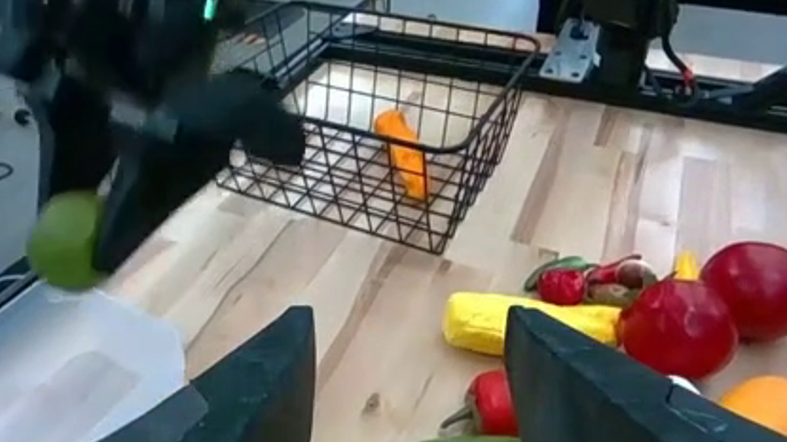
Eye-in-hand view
Determine the left-right offset of the green lime from the fingertips. -> Left 14.3 centimeters.
Determine the left-right offset of the long red pepper at pixel 488,408 from the fingertips. -> Right 6.8 centimeters.
Determine the left-right offset of the yellow pepper at pixel 475,312 from the fingertips. -> Right 7.0 centimeters.
